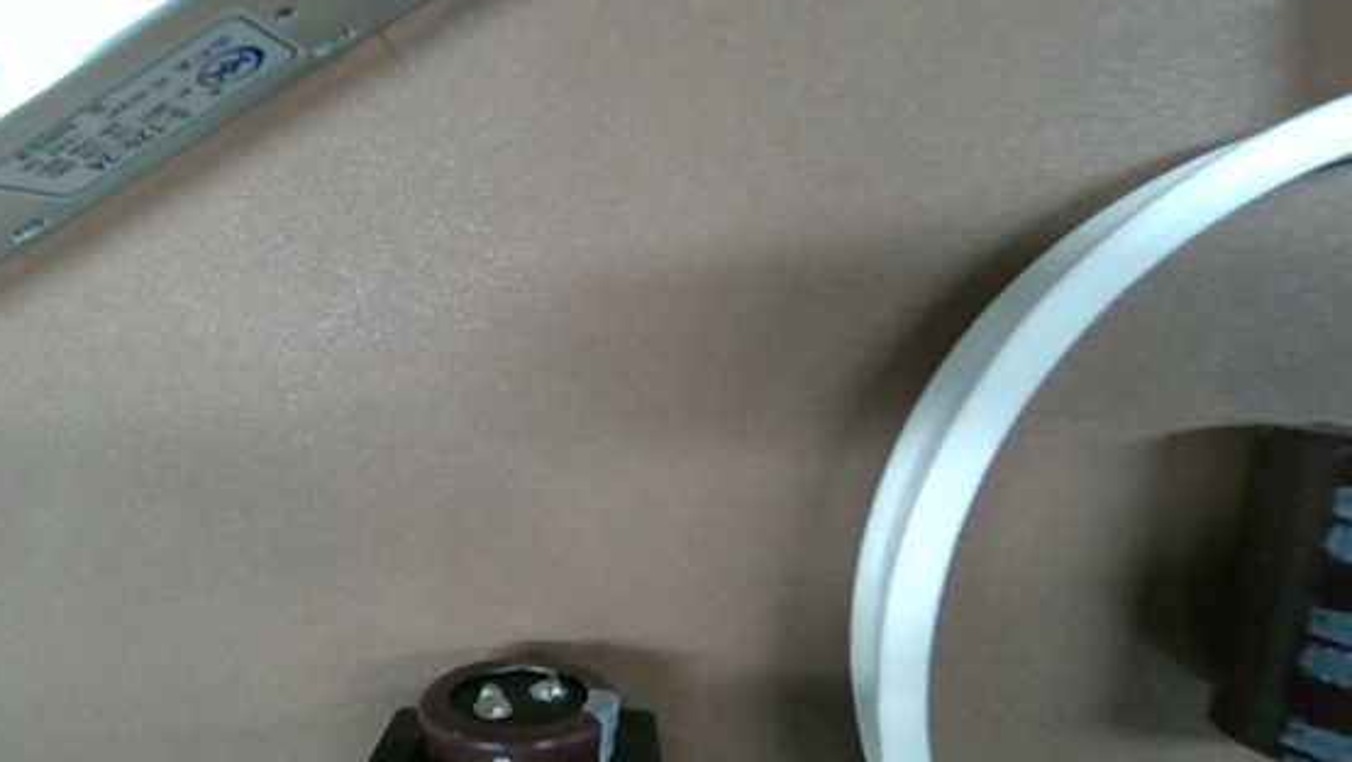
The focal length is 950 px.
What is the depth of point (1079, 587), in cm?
15.3
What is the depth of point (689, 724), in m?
0.164
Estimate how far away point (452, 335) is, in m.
0.160
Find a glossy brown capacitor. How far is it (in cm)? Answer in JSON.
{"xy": [1284, 692], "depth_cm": 12.9}
